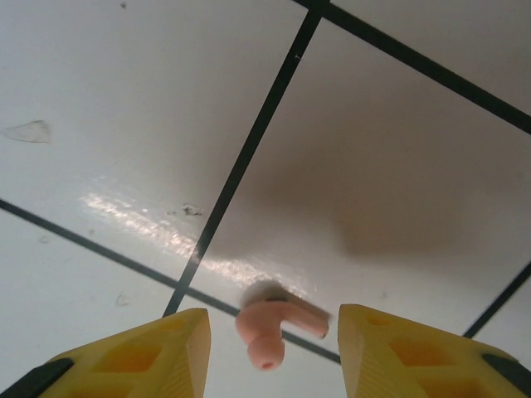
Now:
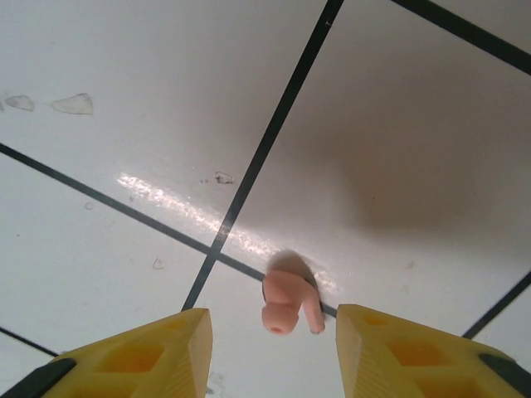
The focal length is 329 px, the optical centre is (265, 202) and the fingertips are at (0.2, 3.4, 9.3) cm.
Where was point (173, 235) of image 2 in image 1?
[139, 269]
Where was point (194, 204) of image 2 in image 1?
[161, 236]
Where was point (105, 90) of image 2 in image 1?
[64, 118]
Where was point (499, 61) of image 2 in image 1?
[464, 99]
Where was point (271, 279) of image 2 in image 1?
[247, 312]
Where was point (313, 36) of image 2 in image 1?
[282, 69]
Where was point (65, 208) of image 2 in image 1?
[18, 242]
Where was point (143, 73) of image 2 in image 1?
[105, 101]
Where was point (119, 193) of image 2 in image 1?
[78, 226]
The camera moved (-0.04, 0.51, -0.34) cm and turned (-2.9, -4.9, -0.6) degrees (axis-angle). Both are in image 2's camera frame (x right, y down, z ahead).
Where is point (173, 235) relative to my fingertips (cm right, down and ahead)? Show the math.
In image 1: (139, 269)
Lens distortion: small
Corrected for the turn = (139, 269) rotated by (2.9, 4.9, 0.6) degrees = (171, 249)
Shift in y = 249 - 235 = 14 px
Pixels from centre = 249 - 202 = 47 px
Depth = (focal length · move down - pixels from centre · move ahead) / shift = (329 · 0.51 - 47 · (-0.34)) / 14 = (167.79 - (-15.98)) / 14 = 183.77 / 14 = 13.1 cm
Right of the camera = (x - centre x) · depth / focal length = (173 - 265) · 13.1 / 329 = -3.7 cm
Down from the camera = (y - centre y) · depth / focal length = (235 - 202) · 13.1 / 329 = 1.3 cm
From the fingertips = (right, down, depth) - fingertips = (-3.7, 1.3, 13.1) - (0.2, 3.4, 9.3) = (-3.9, -2.1, 3.8) cm
Between the fingers? no
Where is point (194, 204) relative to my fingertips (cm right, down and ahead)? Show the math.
In image 1: (161, 236)
Lens distortion: small
Corrected for the turn = (161, 236) rotated by (2.9, 4.9, 0.6) degrees = (191, 218)
Shift in y = 218 - 204 = 14 px
Pixels from centre = 218 - 202 = 16 px
Depth = (focal length · move down - pixels from centre · move ahead) / shift = (329 · 0.51 - 16 · (-0.34)) / 14 = (167.79 - (-5.44)) / 14 = 173.23 / 14 = 12.4 cm
Right of the camera = (x - centre x) · depth / focal length = (194 - 265) · 12.4 / 329 = -2.7 cm
Down from the camera = (y - centre y) · depth / focal length = (204 - 202) · 12.4 / 329 = 0.1 cm
From the fingertips = (right, down, depth) - fingertips = (-2.7, 0.1, 12.4) - (0.2, 3.4, 9.3) = (-2.9, -3.3, 3.1) cm
Between the fingers? no
